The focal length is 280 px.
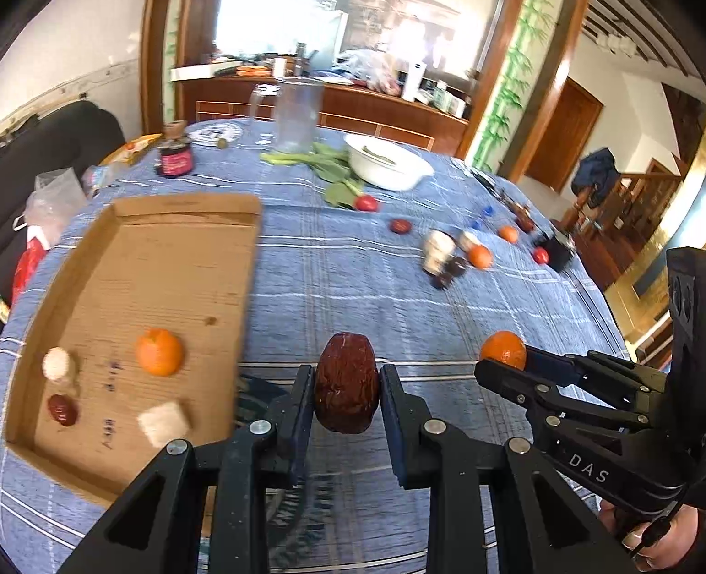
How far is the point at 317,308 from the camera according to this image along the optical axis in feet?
0.821

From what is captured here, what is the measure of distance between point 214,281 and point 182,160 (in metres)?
0.257

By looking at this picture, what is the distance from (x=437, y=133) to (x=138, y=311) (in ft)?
3.397

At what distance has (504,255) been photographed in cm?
38.8

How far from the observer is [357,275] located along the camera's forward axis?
0.940ft

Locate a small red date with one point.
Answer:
(63, 410)

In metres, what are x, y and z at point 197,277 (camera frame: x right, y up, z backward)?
(-0.148, 0.010, -0.239)

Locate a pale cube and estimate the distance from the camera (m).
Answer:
(164,423), 0.129 m

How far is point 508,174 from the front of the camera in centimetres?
97.6

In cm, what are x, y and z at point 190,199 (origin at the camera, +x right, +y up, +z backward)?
(-18.3, 10.0, -26.9)

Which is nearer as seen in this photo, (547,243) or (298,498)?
(298,498)

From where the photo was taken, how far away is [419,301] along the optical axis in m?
0.282

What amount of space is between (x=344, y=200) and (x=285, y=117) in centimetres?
18.8

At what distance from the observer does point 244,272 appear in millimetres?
258

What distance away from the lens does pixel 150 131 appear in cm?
100.1

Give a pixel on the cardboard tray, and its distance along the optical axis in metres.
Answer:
(166, 206), 0.265 metres

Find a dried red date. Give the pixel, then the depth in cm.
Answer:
[347, 389], 10.0 cm

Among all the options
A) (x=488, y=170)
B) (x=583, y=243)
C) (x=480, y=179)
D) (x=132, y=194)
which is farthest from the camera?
(x=583, y=243)

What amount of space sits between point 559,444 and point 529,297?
0.313 m

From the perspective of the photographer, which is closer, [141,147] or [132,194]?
[132,194]

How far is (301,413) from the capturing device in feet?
0.279
